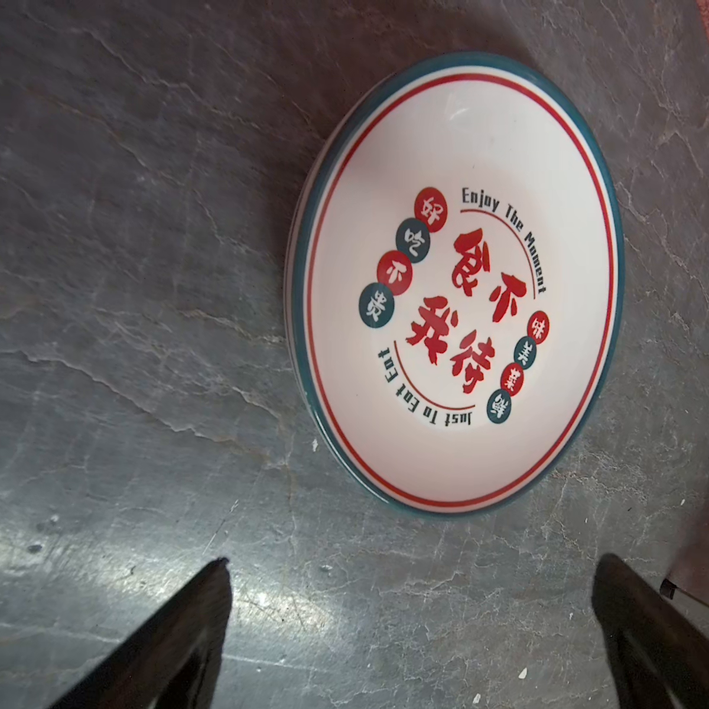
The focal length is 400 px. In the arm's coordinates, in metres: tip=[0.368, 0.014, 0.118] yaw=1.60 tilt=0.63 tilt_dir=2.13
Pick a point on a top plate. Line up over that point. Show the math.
Top plate: pixel (454, 254)
Where the gripper would land: (289, 434)
Error right in the picture ≈ 0.079 m
Error up in the picture ≈ 0.077 m
Picture right, in the arm's axes = (cos(yaw), sin(yaw)) = (cos(1.60), sin(1.60)) = (-0.029, 1.000)
Picture up, in the arm's axes = (-sin(yaw), cos(yaw)) = (-1.000, -0.029)
Move = error right × picture right + error up × picture up = 0.079 × (-0.029, 1.000) + 0.077 × (-1.000, -0.029) = (-0.079, 0.077) m
Goal = tip + move = (0.368, 0.014) + (-0.079, 0.077) = (0.289, 0.091) m
Distance to move = √((-0.079)² + 0.077²) = 0.110 m
Lined up to begin with (within 0.02 m)? 0.110 ≥ 0.02, so no
